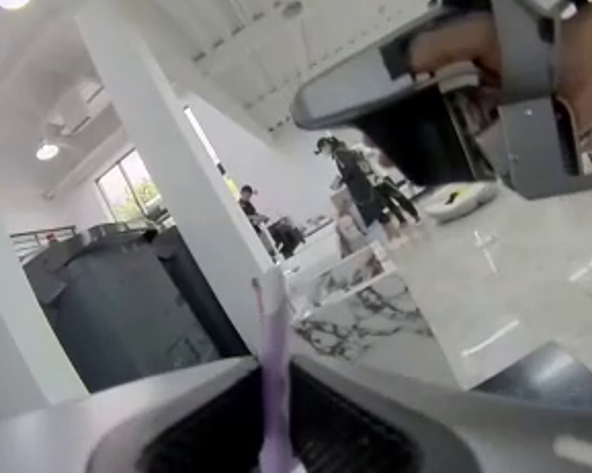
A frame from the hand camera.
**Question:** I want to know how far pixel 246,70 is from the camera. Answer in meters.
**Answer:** 3.38m

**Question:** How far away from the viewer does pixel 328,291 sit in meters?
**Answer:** 1.28m

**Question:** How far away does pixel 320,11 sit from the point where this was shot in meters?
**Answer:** 2.93m

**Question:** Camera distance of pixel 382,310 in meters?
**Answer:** 0.80m

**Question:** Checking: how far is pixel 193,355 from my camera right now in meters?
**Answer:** 0.98m

